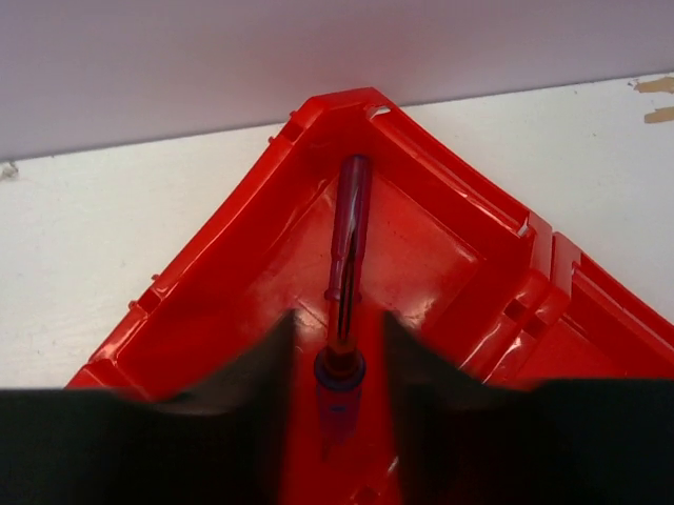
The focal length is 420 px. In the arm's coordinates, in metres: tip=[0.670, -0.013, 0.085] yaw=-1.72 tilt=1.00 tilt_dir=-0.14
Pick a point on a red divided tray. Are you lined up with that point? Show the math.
Red divided tray: pixel (497, 289)
Where the gripper would land if lowered straight down: (340, 320)
Gap right in the picture ≈ 0.068 m
Gap up in the picture ≈ 0.012 m
Picture right, in the arm's axes = (cos(yaw), sin(yaw)) = (cos(-1.72), sin(-1.72)) = (-0.149, -0.989)
Picture up, in the arm's axes = (-sin(yaw), cos(yaw)) = (0.989, -0.149)
Move = gap right * picture right + gap up * picture up = 0.068 * (-0.149, -0.989) + 0.012 * (0.989, -0.149) = (0.002, -0.069) m
Goal = tip + move = (0.670, -0.013) + (0.002, -0.069) = (0.672, -0.082) m
Distance to move = sqrt(0.002^2 + (-0.069)^2) = 0.069 m
Lined up (within 0.02 m)? 0.069 >= 0.02, so no
